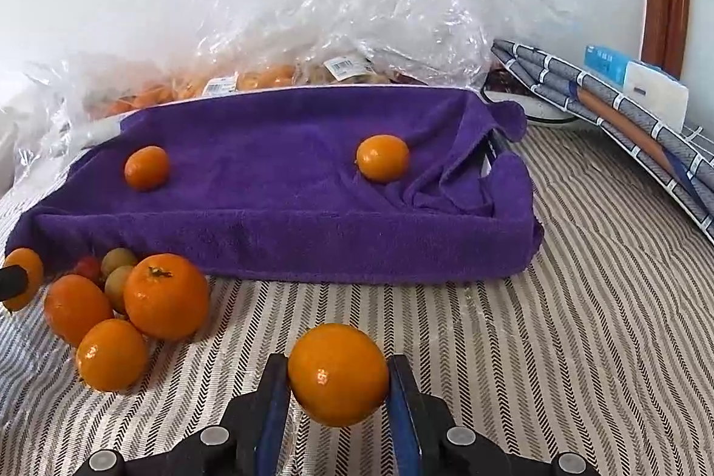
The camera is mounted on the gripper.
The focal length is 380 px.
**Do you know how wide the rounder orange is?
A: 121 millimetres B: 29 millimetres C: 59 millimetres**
B

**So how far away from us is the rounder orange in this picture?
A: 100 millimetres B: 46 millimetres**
A

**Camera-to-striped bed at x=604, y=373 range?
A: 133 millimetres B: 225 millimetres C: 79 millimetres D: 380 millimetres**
A

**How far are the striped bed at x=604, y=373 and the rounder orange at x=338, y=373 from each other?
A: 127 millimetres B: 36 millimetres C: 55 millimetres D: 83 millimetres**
A

